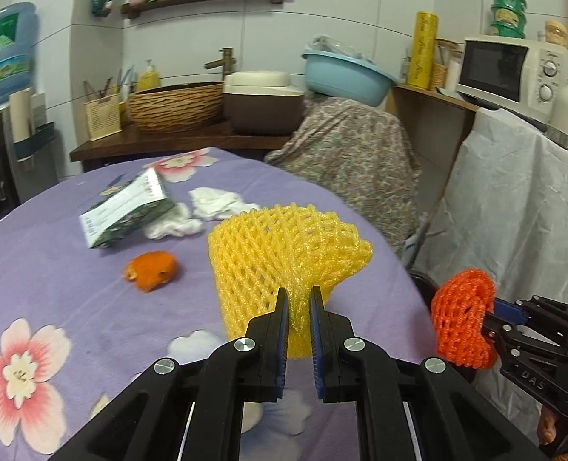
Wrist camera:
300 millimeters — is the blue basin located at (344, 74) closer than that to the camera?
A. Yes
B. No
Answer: B
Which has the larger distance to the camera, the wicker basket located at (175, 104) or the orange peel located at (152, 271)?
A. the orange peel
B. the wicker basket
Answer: B
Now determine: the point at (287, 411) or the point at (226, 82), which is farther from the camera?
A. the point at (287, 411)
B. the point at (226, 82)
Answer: B
